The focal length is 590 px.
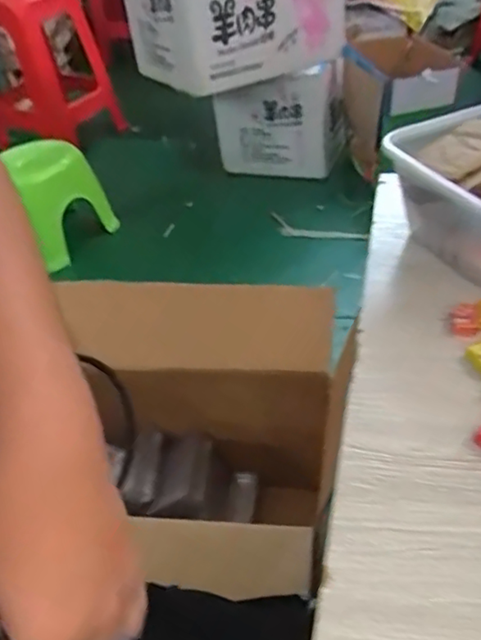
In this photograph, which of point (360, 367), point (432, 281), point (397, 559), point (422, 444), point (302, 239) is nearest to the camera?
point (397, 559)

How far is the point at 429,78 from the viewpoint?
1637 millimetres

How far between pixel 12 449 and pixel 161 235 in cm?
176.8

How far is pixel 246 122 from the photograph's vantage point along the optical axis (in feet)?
6.587

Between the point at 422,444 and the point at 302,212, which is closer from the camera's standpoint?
the point at 422,444

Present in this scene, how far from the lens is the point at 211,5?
5.358 ft

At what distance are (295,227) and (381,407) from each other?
4.940ft

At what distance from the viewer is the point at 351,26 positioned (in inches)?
91.53

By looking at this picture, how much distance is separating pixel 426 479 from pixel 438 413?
52mm

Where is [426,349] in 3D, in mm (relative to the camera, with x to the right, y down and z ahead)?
(127, 21, 392)

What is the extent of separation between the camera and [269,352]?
1141 mm

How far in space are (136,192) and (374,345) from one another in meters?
1.914

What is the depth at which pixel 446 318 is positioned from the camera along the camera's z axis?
40.5cm

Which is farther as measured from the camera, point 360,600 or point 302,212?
point 302,212

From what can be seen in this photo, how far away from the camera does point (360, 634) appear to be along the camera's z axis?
244mm

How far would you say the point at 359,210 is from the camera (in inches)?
69.13

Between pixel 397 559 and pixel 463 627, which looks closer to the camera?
pixel 463 627

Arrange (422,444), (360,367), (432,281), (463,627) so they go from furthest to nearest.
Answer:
(432,281), (360,367), (422,444), (463,627)

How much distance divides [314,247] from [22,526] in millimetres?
1532

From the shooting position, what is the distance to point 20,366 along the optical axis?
311 millimetres

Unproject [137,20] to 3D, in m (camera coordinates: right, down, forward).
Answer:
(-0.266, -0.797, 1.840)

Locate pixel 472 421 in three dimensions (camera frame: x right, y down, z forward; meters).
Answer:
(0.138, 0.060, 0.333)

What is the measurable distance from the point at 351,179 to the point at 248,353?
0.980 m
